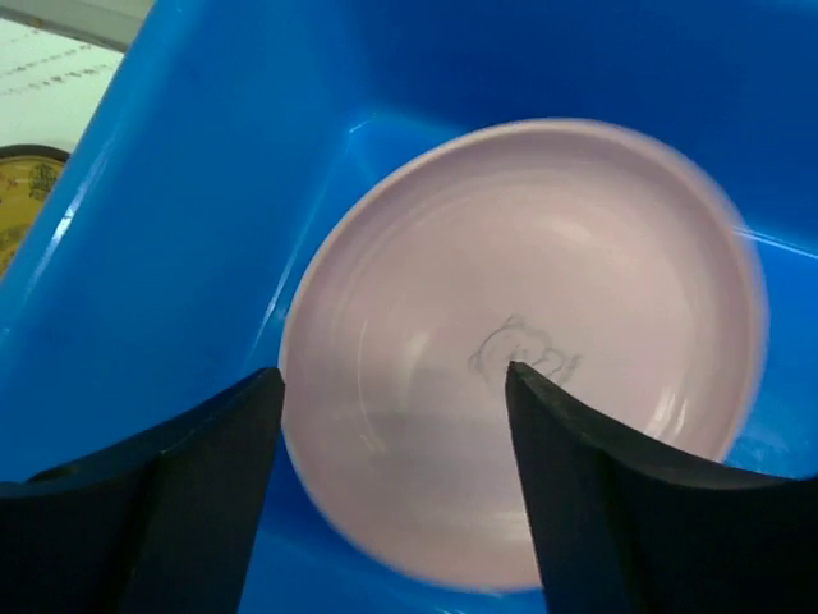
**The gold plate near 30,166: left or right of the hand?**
left

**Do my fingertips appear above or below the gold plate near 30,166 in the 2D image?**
below

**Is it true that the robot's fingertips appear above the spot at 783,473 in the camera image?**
yes

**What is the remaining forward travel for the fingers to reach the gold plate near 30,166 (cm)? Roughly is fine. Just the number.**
19

